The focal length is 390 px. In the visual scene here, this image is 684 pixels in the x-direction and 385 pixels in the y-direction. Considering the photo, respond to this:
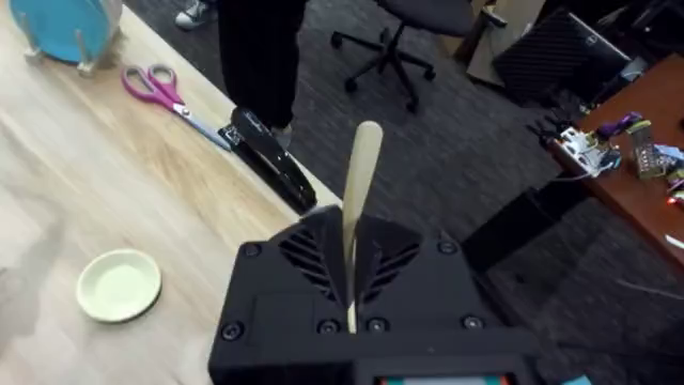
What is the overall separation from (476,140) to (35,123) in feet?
7.29

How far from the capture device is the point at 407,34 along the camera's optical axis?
2767 millimetres

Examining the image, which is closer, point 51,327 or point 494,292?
point 51,327

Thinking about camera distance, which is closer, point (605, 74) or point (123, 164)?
point (123, 164)

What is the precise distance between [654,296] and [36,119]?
273.5 centimetres

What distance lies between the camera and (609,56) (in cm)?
249.3

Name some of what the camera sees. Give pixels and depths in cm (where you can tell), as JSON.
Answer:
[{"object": "small pale wooden spoon", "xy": [361, 170]}, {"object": "black stapler", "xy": [271, 160], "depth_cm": 55.3}]

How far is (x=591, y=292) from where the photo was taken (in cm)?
199.8

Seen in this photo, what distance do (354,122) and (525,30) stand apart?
137.8cm

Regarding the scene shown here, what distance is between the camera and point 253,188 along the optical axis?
22.20 inches

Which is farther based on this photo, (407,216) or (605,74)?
(605,74)

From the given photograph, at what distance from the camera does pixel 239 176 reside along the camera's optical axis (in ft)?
1.86

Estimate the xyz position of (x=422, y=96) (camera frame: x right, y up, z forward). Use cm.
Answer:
(47.2, 55.6, 242.1)

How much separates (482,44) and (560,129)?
1.67m

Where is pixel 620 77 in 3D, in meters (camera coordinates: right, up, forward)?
(1.906, 0.758, 2.712)

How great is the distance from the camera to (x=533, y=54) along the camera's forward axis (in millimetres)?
2552

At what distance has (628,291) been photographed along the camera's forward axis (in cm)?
209.0

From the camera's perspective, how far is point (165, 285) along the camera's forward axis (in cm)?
44.8
